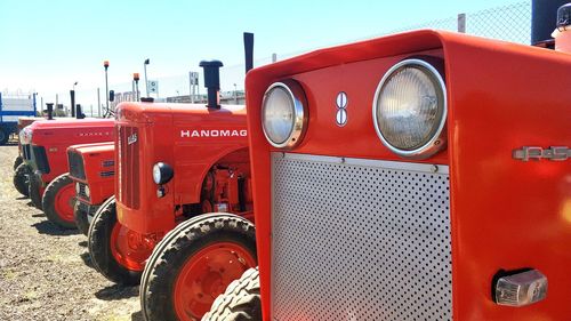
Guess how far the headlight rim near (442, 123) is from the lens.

1.28 m

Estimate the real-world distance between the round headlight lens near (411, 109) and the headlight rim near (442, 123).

0.07 m

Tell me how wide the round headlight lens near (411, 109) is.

0.18 m

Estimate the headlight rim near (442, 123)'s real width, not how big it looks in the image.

0.19 m

